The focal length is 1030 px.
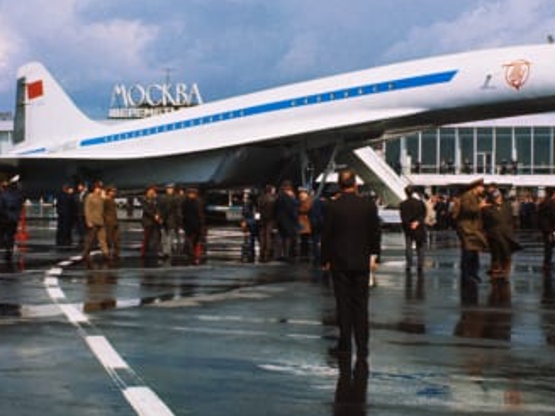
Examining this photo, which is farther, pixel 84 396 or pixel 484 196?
pixel 484 196

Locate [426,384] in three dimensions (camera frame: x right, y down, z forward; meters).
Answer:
(1.05, 1.24, 7.24)

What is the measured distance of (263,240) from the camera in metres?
21.3

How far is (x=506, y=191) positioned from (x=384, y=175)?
869 inches

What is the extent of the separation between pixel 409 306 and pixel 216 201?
1873 inches

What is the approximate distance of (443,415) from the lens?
6214mm

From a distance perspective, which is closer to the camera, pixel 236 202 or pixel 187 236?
pixel 187 236

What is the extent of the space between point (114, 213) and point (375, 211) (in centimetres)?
1196

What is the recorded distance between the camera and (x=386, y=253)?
78.9 feet

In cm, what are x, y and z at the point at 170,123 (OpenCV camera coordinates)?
(-378, -300, 3619)

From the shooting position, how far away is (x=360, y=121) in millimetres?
28907

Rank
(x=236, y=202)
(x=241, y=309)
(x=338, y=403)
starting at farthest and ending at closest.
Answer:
(x=236, y=202) → (x=241, y=309) → (x=338, y=403)

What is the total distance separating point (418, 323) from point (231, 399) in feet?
15.0

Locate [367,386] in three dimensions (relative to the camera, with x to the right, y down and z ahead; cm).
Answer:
(62, 123, 714)

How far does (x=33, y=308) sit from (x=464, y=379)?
19.2 feet

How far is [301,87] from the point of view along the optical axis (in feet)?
103

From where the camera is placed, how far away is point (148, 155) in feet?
114

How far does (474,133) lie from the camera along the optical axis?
63.1 m

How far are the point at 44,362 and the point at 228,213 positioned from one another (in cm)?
4403

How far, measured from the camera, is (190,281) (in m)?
15.4

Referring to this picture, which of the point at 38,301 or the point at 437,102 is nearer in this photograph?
the point at 38,301

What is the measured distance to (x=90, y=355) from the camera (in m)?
8.23

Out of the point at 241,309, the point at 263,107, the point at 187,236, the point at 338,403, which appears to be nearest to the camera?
the point at 338,403
